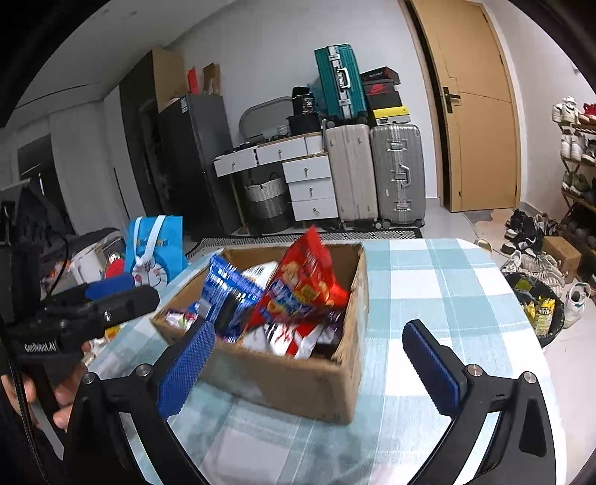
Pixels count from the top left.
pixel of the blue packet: (227,287)
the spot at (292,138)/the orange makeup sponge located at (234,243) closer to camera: no orange makeup sponge in view
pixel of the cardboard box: (298,384)
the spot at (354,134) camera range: 1516 mm
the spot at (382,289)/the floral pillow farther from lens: not in this picture
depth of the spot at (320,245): 182 mm
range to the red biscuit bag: 177 mm
